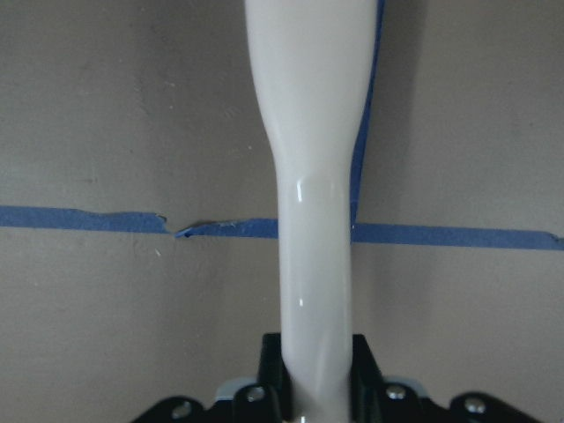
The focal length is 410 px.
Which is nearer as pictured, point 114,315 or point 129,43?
point 129,43

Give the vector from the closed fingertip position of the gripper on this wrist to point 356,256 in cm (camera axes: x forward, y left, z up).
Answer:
(4.0, -2.3, 3.6)

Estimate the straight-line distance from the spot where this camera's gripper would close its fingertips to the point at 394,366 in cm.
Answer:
8.3

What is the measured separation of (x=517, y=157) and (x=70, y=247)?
21.2 cm

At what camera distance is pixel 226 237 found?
192mm

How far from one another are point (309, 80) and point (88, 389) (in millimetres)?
199

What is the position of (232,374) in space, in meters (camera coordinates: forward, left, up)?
(0.218, 0.029, -0.089)

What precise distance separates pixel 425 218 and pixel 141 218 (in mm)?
133

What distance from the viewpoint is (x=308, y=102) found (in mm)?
117

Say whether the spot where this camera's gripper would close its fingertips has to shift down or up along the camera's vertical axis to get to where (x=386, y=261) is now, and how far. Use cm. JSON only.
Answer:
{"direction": "up", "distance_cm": 3.4}

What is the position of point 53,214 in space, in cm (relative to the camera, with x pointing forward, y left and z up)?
(18.4, 10.6, -0.3)

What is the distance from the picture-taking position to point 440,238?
0.654 ft

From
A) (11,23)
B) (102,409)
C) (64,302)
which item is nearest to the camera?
(11,23)

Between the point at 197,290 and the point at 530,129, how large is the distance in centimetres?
17.3

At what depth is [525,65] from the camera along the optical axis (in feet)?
0.574

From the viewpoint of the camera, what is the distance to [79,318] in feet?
0.661

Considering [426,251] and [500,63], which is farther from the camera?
[426,251]

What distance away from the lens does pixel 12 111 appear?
16.9 centimetres

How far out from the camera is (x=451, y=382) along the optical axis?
0.229 metres

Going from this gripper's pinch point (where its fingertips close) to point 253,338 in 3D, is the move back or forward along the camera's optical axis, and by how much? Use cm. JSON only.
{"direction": "forward", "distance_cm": 5.2}

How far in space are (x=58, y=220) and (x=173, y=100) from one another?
77 mm

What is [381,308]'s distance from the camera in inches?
8.28

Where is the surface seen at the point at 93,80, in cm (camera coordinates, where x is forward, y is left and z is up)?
(16.7, 7.9, 5.3)

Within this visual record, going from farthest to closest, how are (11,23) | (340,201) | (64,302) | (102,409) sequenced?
(102,409) > (64,302) > (11,23) > (340,201)

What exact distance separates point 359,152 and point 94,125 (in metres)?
0.115

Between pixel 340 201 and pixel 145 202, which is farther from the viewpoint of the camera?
pixel 145 202

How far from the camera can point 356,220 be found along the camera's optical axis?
0.635 feet
